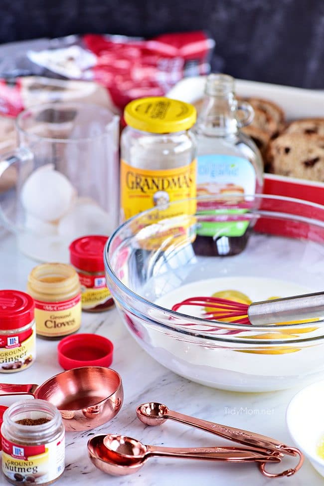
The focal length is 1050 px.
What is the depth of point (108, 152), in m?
1.041
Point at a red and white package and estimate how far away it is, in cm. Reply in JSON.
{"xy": [129, 62], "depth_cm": 126.2}
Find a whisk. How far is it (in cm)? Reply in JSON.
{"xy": [260, 310], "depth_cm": 81.0}
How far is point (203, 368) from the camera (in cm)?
79.1
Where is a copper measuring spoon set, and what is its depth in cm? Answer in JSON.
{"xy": [156, 414], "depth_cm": 79.1}
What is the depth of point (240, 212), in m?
0.986
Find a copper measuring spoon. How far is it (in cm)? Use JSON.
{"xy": [138, 453], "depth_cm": 75.0}
